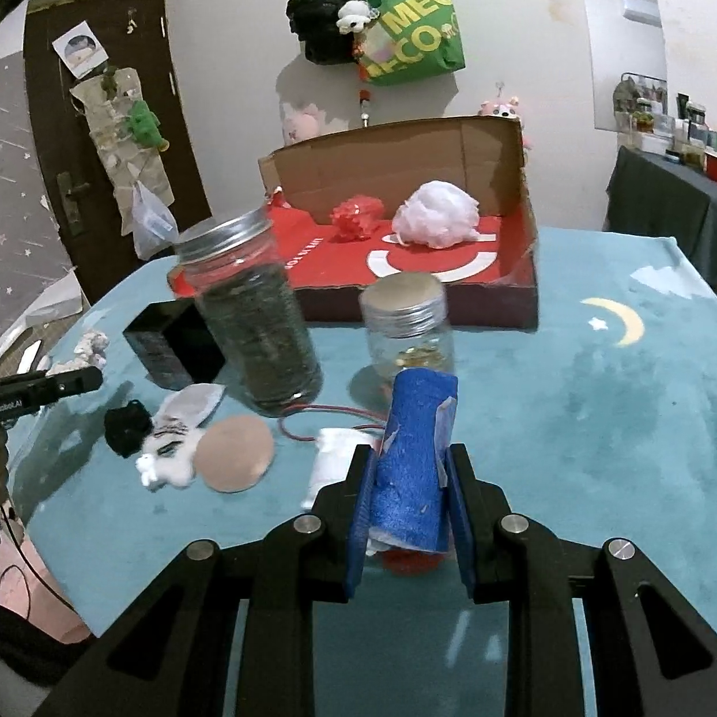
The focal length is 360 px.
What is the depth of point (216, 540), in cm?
15.3
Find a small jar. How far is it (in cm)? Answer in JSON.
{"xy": [407, 331], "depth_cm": 15.9}
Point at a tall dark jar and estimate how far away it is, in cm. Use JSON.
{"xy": [254, 319], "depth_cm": 17.6}
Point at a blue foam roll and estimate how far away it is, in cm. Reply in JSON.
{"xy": [416, 458], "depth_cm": 10.6}
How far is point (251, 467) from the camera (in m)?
0.181
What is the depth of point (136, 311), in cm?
41.2
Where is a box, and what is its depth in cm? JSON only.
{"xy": [410, 169], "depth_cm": 41.7}
